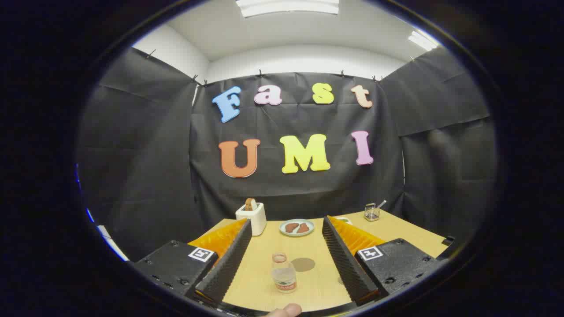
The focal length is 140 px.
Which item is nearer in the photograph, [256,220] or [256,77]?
[256,220]

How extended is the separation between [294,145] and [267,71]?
0.922m

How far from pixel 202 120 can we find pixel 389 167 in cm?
166.6

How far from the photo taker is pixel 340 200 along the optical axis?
99.4 centimetres

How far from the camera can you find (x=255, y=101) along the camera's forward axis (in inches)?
42.09

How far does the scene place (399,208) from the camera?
38.00 inches

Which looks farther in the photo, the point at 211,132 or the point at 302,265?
the point at 211,132

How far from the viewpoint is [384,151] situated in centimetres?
101.9

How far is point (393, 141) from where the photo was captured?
1.014m

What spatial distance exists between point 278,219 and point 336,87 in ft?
4.461

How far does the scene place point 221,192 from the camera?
0.997 metres

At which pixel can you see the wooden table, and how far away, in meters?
(396, 234), 0.481 meters

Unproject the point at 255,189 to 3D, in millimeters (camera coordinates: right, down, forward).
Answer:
(-215, 207, 994)

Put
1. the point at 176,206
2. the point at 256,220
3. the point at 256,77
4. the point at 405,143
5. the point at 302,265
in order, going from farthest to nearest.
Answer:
the point at 256,77 > the point at 405,143 > the point at 176,206 > the point at 256,220 > the point at 302,265

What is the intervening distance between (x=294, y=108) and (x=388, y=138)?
87.1 cm

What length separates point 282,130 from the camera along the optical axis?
1049 mm

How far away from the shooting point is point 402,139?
0.986 metres

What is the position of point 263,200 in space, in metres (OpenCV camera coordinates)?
(-0.159, 0.292, 0.983)
